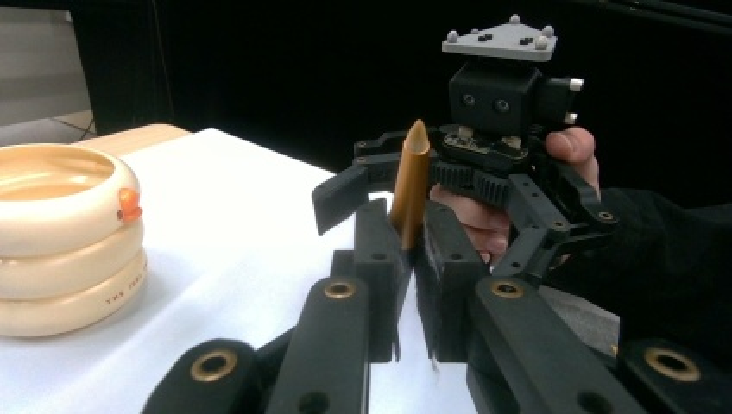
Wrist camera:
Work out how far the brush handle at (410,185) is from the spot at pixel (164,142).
About 52.4 centimeters, straight-line.
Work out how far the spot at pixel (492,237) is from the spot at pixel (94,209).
About 24.1 centimeters, straight-line.
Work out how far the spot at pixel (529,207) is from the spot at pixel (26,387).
About 29.3 centimeters, straight-line.
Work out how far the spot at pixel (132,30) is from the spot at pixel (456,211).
About 135.7 centimeters, straight-line.
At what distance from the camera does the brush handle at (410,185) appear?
The depth is 9.0 centimeters.
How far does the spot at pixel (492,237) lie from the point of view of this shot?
About 23.0 centimeters from the camera.
